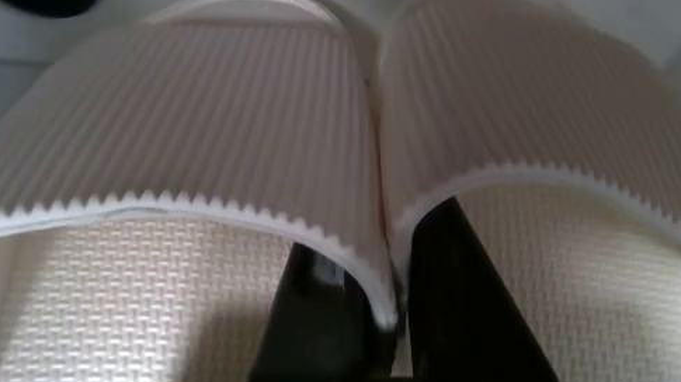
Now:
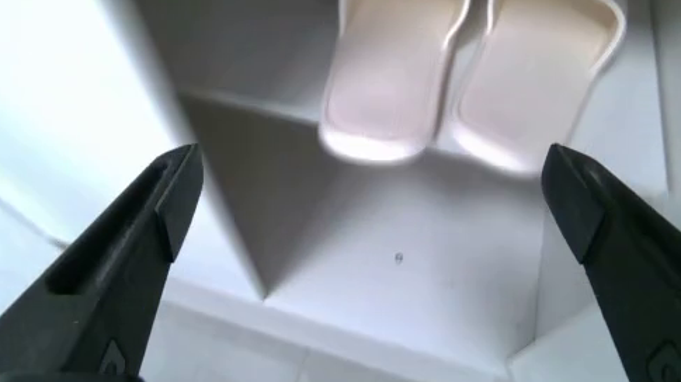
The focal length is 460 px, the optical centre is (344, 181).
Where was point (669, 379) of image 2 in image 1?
on the gripper
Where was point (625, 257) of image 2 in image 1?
on the gripper
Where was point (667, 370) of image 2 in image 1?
on the gripper
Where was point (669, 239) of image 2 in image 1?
on the gripper
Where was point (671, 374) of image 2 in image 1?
on the gripper
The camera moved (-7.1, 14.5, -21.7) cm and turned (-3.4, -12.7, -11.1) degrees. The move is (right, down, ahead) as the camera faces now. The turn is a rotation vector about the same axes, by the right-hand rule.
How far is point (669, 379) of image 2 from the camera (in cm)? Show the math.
Same point in image 1: it moves with the camera, so can't triangulate
Depth by eye ≈ 7.9 cm
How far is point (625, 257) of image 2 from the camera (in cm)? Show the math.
Same point in image 1: it moves with the camera, so can't triangulate
Depth by eye ≈ 9.1 cm
